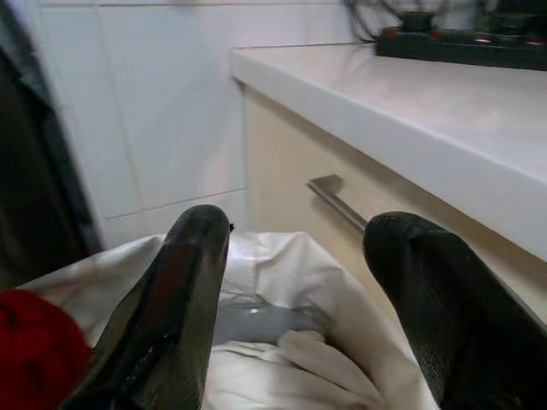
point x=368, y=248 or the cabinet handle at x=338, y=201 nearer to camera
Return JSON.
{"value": "point x=368, y=248"}
